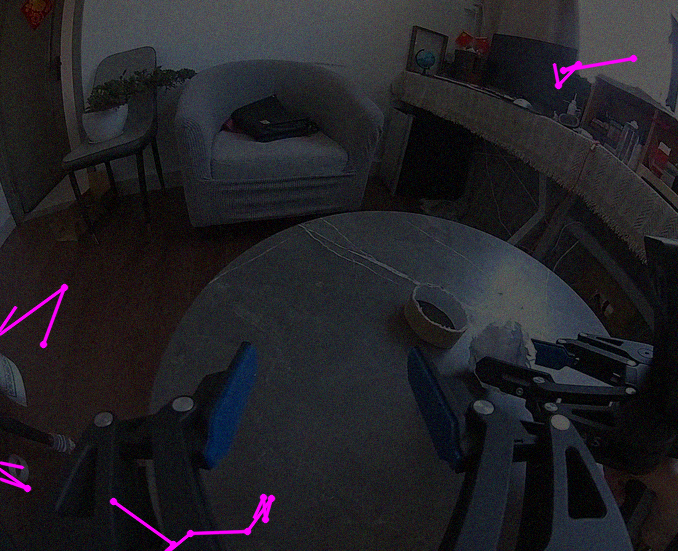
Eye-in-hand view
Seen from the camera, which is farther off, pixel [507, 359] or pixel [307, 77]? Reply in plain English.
Pixel [307, 77], it's more distant.
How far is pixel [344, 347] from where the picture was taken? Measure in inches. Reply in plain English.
It's roughly 8.0 inches from the lens.
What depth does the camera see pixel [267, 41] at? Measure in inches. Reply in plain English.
Roughly 39.1 inches.
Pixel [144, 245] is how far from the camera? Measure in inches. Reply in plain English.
Somewhere near 38.5 inches.
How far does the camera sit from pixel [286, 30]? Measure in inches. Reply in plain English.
Maybe 38.5 inches.
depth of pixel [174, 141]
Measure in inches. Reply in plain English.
45.6 inches, roughly.
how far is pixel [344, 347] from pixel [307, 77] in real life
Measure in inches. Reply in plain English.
Close to 49.8 inches.
